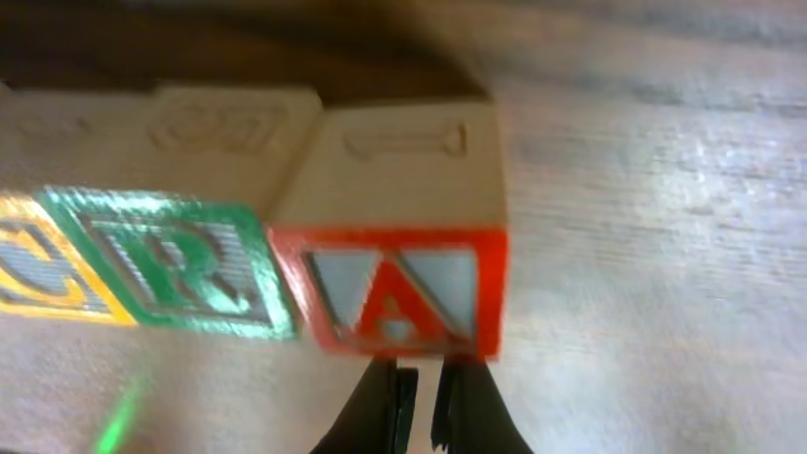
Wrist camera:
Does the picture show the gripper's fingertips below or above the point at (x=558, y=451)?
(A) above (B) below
A
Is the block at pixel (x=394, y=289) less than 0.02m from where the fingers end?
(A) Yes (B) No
B
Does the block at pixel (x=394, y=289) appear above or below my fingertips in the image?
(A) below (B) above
B
